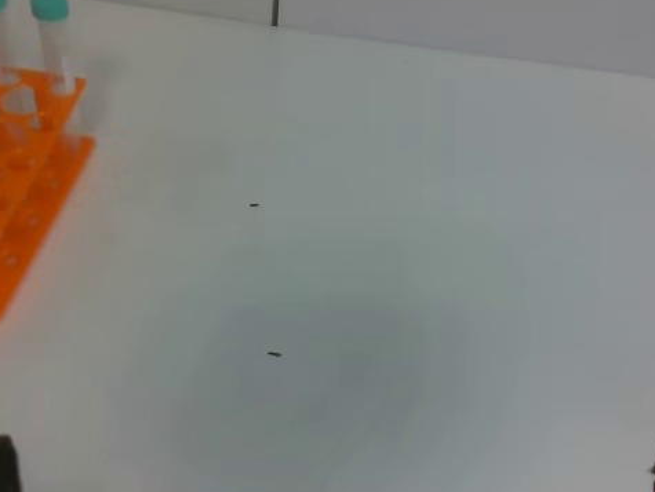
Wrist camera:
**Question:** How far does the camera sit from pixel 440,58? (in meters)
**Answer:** The depth is 0.699m.

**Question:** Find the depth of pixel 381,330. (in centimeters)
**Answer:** Depth: 48.4cm.

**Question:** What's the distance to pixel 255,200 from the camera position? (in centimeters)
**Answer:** Somewhere near 56.0cm.

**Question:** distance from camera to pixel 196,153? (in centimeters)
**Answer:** Close to 59.2cm.

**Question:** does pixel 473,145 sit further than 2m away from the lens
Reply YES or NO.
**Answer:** NO.

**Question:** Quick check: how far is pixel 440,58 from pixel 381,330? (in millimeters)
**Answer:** My estimate is 302mm.

